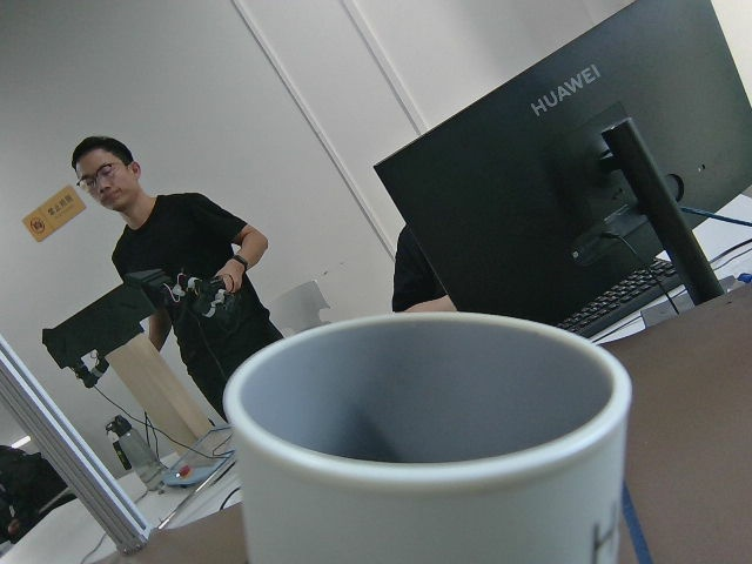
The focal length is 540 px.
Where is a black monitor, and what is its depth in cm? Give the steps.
Pixel: (510, 199)
Edge pixels: (529, 69), (649, 257)
Apparent size = √((649 - 529)² + (257 - 69)²) = 223 px
Actual size ≈ 31.3 cm
Distance = focal length · actual size / apparent size = 540 · 31.3 / 223 = 75.8 cm
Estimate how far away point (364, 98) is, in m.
2.522
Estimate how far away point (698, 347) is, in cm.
58.1
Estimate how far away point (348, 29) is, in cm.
244.7
